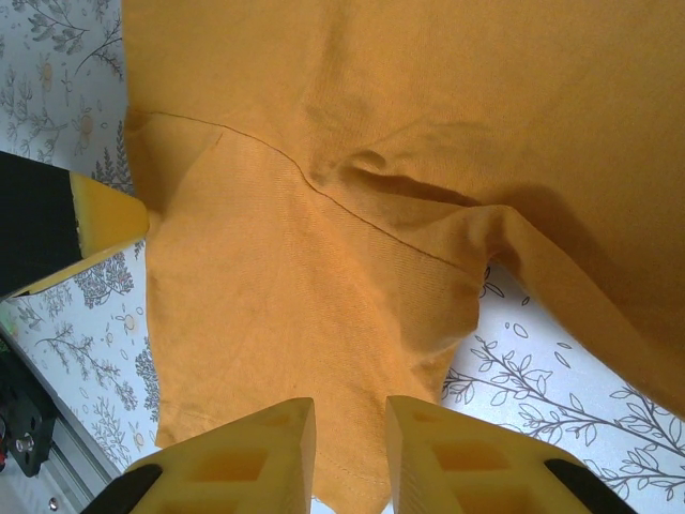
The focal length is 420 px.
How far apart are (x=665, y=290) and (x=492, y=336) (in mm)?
48

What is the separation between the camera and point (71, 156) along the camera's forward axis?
262mm

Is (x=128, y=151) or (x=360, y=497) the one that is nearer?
(x=360, y=497)

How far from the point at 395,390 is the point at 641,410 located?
0.239ft

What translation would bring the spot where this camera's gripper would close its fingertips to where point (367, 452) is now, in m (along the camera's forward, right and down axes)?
(0.065, 0.007, 0.039)

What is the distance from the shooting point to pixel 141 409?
0.245m

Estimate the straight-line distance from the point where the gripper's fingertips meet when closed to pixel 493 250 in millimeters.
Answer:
60

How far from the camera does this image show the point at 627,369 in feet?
0.355

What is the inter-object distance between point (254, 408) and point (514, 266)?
137 millimetres

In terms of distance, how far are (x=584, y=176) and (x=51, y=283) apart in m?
0.205

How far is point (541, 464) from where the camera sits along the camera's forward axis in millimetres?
62

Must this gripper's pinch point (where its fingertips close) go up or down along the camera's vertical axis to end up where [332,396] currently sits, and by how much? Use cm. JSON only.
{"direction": "down", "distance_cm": 2.1}

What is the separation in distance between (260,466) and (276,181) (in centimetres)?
12.4

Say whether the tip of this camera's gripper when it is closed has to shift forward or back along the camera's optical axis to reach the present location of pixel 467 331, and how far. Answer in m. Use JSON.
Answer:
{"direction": "forward", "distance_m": 0.025}

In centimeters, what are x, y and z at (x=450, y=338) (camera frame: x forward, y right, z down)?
(12.0, 3.0, 2.4)

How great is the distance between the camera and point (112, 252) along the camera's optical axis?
0.186 meters

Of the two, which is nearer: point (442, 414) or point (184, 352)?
point (442, 414)

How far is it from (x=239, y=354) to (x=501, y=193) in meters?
0.136

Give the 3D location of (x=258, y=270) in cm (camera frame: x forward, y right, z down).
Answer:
(18.4, -3.8, 0.6)

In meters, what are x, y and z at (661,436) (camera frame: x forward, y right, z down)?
(0.113, 0.086, 0.049)

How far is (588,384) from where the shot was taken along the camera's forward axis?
121 mm

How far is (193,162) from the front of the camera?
0.648 ft

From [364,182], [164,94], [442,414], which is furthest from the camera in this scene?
[164,94]

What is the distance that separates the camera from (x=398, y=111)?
14.3 centimetres

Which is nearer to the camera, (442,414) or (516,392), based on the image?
(442,414)

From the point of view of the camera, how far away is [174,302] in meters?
0.216

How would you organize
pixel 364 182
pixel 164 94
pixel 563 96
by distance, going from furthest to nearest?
pixel 164 94 > pixel 364 182 > pixel 563 96
